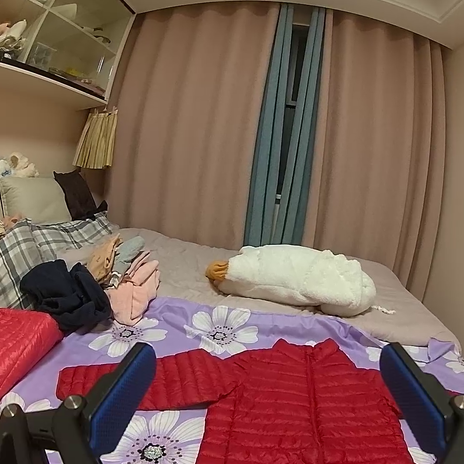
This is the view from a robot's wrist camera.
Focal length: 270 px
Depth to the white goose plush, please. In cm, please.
92.1 cm

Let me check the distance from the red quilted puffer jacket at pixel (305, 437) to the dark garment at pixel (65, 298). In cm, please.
76.0 cm

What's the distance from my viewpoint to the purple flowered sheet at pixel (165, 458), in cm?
36.0 cm

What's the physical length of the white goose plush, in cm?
59.6 cm

